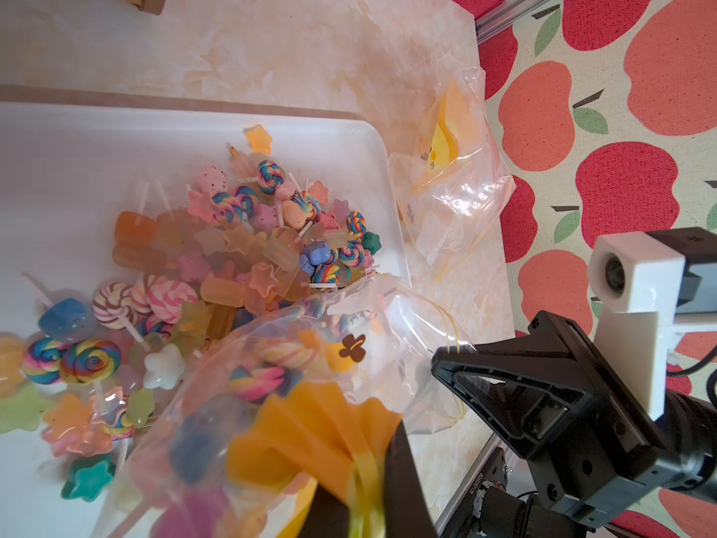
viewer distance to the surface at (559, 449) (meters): 0.182
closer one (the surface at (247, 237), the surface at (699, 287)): surface at (699, 287)
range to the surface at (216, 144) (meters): 0.225
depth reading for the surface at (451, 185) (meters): 0.331
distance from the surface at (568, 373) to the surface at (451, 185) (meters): 0.212
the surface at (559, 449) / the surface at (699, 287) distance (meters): 0.108
